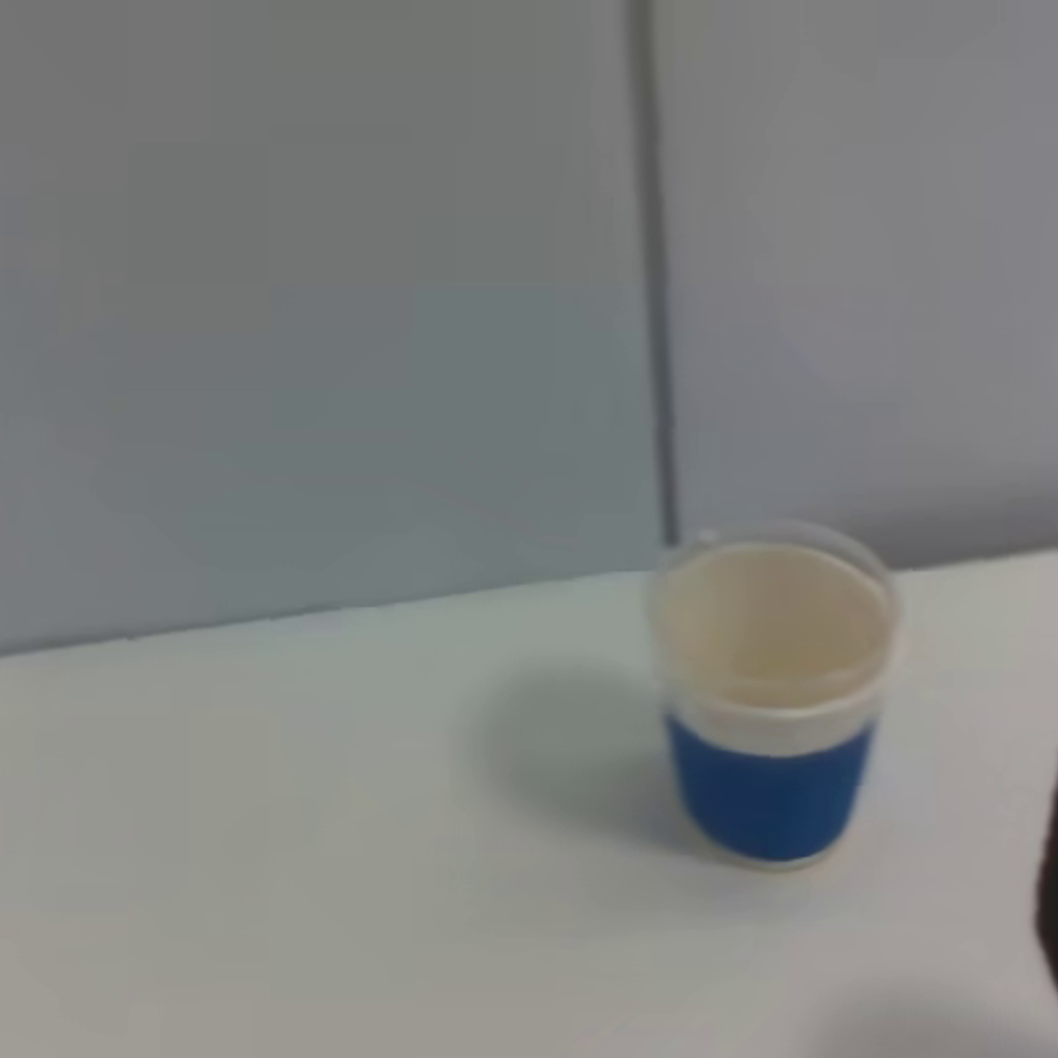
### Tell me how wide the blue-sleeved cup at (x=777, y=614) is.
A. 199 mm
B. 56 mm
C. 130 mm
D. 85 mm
B.

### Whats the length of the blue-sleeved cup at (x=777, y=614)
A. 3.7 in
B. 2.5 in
A.

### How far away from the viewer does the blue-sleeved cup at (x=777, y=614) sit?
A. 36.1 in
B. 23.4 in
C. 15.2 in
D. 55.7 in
C.

